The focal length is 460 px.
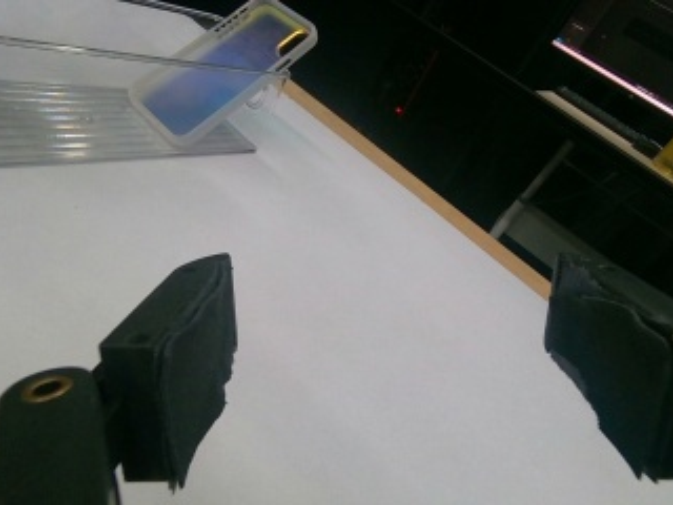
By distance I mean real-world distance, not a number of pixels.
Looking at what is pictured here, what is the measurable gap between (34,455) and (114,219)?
0.786 feet

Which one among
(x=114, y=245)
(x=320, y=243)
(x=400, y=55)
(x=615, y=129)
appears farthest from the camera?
(x=400, y=55)

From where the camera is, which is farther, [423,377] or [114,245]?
[423,377]

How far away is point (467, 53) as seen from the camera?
41.24 inches

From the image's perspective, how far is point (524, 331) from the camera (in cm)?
37.2

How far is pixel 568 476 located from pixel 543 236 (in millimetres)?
1550

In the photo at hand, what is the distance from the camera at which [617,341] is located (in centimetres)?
7.6

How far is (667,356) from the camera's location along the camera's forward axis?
65 mm

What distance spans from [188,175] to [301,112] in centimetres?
22.6

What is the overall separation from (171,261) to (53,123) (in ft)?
0.46

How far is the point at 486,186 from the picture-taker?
181.4 cm

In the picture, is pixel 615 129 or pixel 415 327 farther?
pixel 615 129

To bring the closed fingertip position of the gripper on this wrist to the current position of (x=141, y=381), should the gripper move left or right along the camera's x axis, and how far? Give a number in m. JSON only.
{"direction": "left", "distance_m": 0.039}

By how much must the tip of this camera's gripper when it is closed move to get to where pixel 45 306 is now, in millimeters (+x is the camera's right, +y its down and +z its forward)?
(-141, 17, 94)

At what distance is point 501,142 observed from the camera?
1748mm

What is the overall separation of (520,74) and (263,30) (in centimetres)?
139.1

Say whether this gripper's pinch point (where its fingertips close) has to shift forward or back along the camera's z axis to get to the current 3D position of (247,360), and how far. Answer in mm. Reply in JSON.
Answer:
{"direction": "forward", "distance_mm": 119}

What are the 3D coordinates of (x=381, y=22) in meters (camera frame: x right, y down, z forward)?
(0.154, -0.780, 1.537)

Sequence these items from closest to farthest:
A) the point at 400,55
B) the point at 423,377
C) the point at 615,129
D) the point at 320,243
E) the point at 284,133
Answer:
1. the point at 423,377
2. the point at 320,243
3. the point at 284,133
4. the point at 615,129
5. the point at 400,55

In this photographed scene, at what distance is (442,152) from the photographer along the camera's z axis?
1.93 m

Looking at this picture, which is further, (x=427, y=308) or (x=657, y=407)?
(x=427, y=308)

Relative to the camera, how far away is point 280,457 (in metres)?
0.20

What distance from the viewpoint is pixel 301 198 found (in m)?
0.38

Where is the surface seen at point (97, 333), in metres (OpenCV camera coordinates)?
(-0.107, 0.036, 0.207)

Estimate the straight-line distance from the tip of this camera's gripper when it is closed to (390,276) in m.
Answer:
0.23

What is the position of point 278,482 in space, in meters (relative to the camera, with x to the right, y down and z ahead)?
(-0.024, 0.096, 0.191)

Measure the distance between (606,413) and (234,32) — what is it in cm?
39.7
